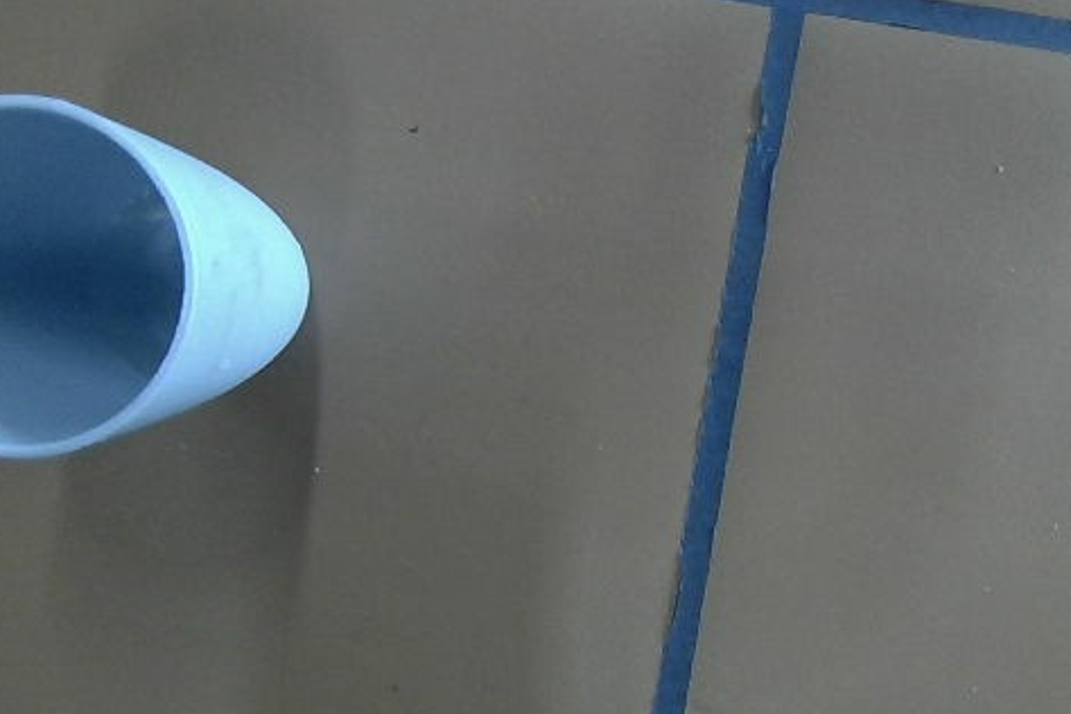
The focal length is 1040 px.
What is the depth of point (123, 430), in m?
0.231
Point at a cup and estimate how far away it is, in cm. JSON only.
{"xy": [114, 283], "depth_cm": 31.9}
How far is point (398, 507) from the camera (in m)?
0.332
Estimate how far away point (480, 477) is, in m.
0.331
